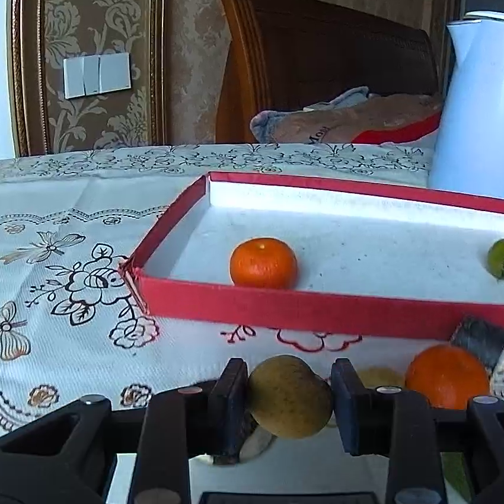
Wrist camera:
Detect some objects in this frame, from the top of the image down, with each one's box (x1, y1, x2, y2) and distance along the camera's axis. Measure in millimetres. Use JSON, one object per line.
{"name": "white wall switch", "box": [99, 52, 131, 93], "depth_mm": 903}
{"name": "white wall switch", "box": [82, 55, 100, 95], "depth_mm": 841}
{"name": "white wall switch", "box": [63, 56, 85, 100], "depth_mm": 829}

